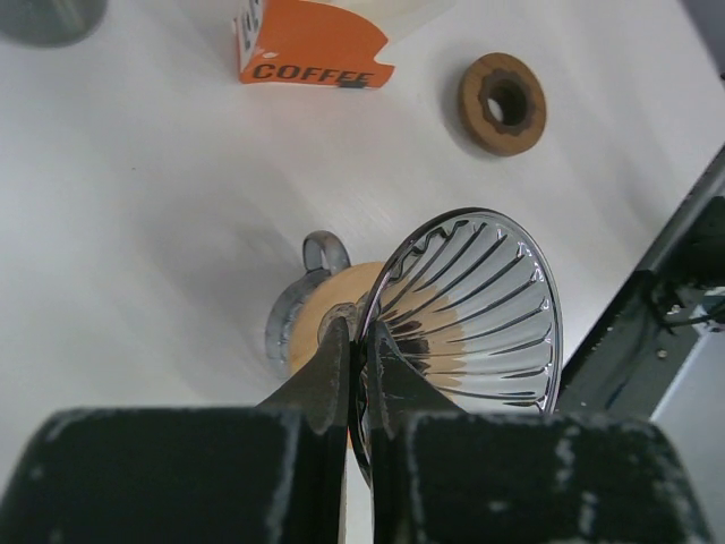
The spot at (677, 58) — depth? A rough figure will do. 57 centimetres
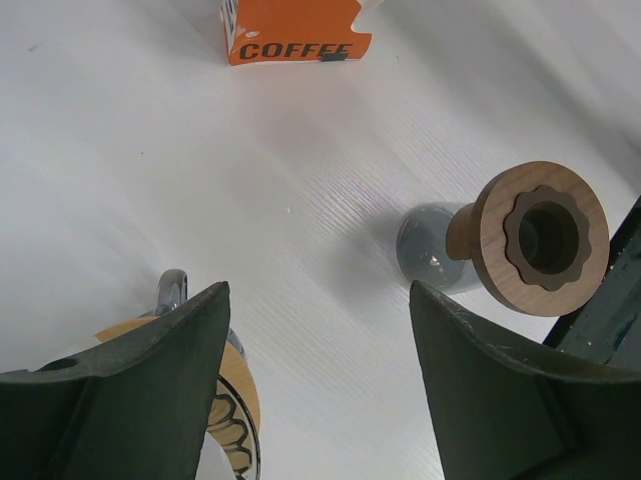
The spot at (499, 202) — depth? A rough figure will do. 24 centimetres
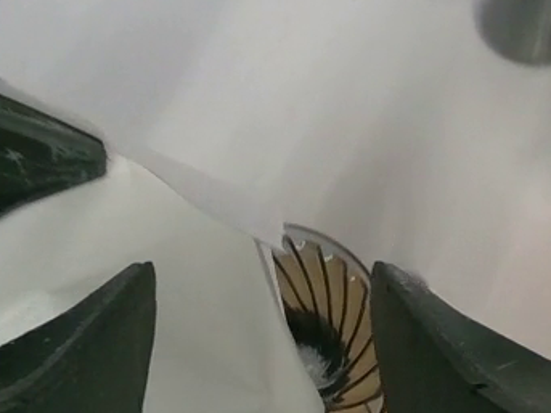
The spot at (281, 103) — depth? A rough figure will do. 49 centimetres
